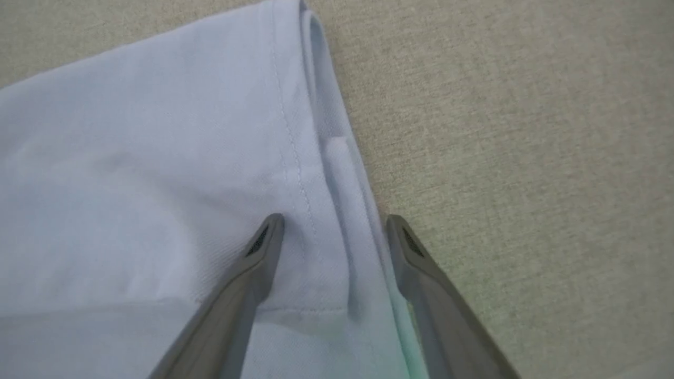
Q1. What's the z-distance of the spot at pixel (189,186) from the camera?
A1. 0.115 m.

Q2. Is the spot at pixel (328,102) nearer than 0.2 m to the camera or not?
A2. Yes.

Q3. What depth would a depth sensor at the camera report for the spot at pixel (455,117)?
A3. 0.113 m.

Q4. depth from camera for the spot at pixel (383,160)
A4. 0.112 m.

